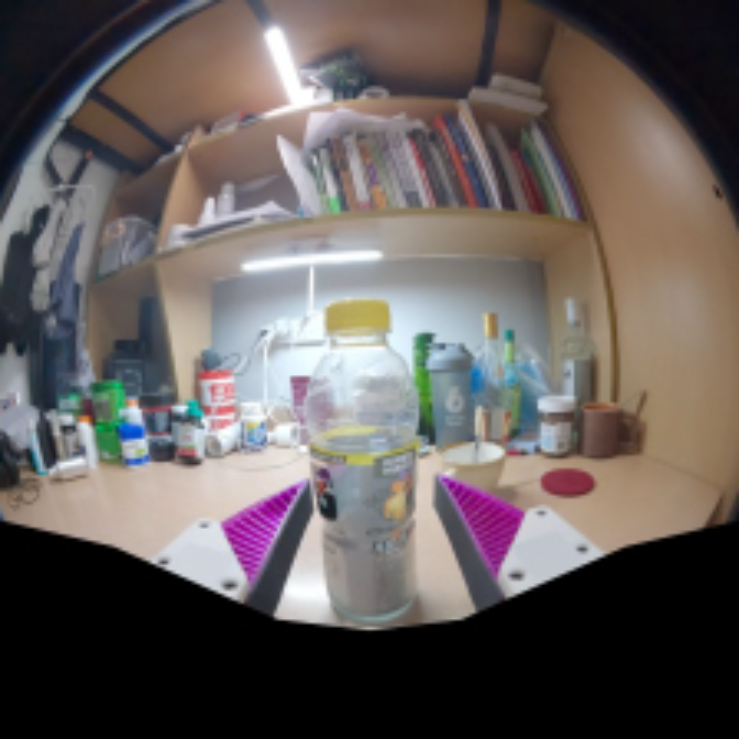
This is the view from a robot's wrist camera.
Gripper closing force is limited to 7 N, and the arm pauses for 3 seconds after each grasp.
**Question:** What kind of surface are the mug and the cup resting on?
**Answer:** A light wood-coloured desk

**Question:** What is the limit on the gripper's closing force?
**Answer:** 7 N

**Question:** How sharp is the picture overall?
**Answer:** Fairly soft and low resolution

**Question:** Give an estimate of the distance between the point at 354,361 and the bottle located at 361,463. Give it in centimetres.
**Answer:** 5.5

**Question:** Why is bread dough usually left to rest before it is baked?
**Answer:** Resting gives the yeast time to make gas so the dough rises.

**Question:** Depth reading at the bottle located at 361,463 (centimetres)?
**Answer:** 14.5

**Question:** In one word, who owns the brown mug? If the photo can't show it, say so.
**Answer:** Unknown

